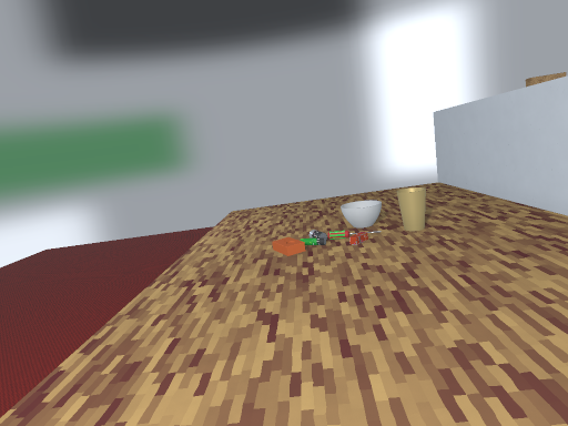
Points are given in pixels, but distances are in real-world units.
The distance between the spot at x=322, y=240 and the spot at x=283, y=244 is 10 cm.
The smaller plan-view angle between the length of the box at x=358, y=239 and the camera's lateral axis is 45 deg.
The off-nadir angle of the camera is 80 deg.
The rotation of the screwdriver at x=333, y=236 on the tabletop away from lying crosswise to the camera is 15 deg.
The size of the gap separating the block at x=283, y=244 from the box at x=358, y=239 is 11 cm.
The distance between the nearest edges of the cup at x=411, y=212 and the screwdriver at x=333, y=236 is 7 cm.
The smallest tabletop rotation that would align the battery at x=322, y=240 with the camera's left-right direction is 25 deg.
